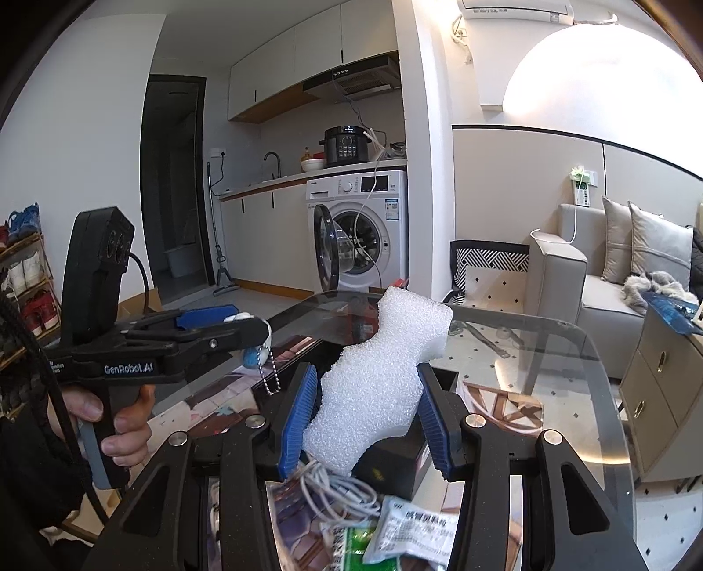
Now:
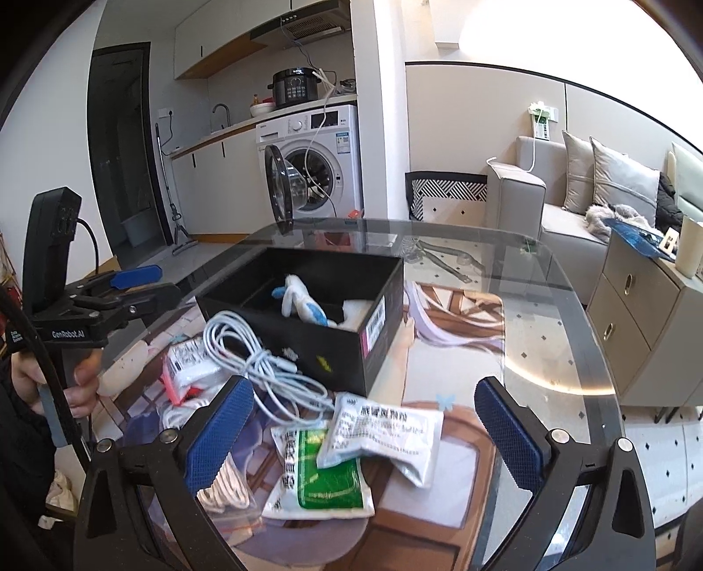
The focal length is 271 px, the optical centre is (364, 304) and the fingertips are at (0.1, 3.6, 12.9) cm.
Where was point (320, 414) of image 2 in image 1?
[366, 517]
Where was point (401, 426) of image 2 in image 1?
[440, 530]
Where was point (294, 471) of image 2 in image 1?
[341, 562]
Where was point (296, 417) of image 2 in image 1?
[342, 518]
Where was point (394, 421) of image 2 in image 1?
[434, 526]
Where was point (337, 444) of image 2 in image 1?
[384, 546]
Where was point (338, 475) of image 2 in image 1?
[380, 568]
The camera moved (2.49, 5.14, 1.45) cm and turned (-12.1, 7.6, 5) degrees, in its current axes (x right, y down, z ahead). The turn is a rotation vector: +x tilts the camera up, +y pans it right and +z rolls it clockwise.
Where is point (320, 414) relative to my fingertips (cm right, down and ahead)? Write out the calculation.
In image 1: (366, 517)
Lens distortion: too large to triangulate
Depth ≈ 19.6 cm
Right of the camera ≈ -3.5 cm
Down from the camera ≈ 8.6 cm
Offset = (right, down, depth) − fingertips = (-3.5, 8.6, 19.6) − (0.1, 3.6, 12.9) = (-3.6, 5.0, 6.7) cm
Between the fingers? no
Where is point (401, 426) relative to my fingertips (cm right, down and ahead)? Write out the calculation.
In image 1: (440, 530)
Lens distortion: too large to triangulate
Depth ≈ 17.6 cm
Right of the camera ≈ 2.6 cm
Down from the camera ≈ 8.6 cm
Offset = (right, down, depth) − fingertips = (2.6, 8.6, 17.6) − (0.1, 3.6, 12.9) = (2.5, 5.0, 4.7) cm
Between the fingers? no
